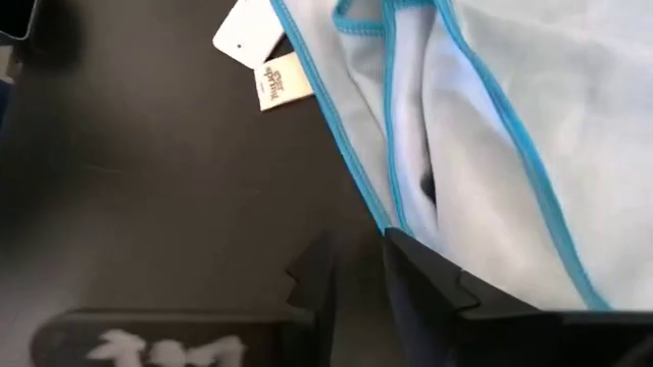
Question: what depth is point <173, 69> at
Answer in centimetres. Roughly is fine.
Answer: 19 centimetres

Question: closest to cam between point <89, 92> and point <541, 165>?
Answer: Point <541, 165>

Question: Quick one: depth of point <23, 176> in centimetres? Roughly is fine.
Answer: 21 centimetres

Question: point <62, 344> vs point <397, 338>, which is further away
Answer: Point <397, 338>

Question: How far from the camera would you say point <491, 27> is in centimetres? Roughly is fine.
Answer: 15 centimetres

